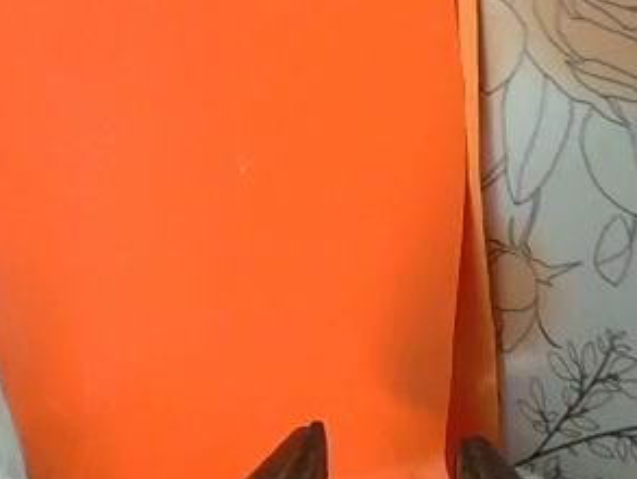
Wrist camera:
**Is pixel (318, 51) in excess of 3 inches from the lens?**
Yes.

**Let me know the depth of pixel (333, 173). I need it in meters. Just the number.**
0.161

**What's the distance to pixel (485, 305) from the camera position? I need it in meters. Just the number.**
0.141

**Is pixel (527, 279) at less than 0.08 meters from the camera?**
No.

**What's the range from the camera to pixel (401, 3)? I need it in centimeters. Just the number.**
13.9

